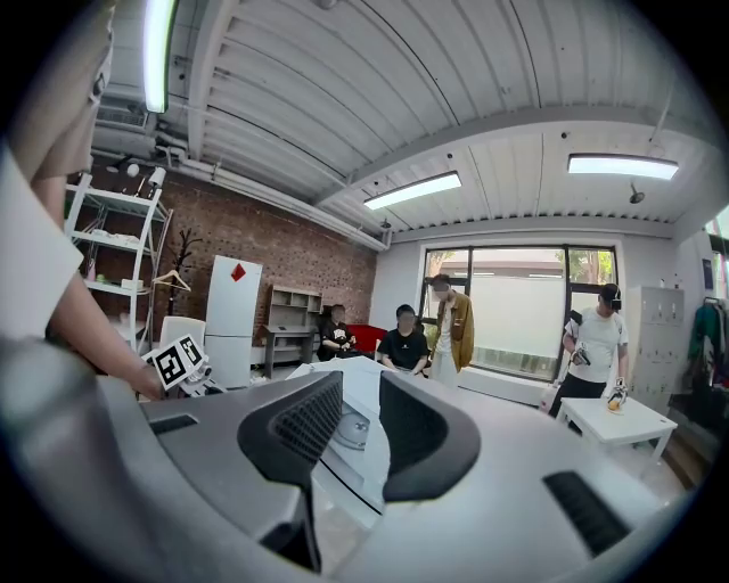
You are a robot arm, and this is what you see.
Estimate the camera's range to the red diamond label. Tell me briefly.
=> Approximately 166 cm.
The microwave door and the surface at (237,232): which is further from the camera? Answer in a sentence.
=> I can't tell, because I don't see any microwave door.
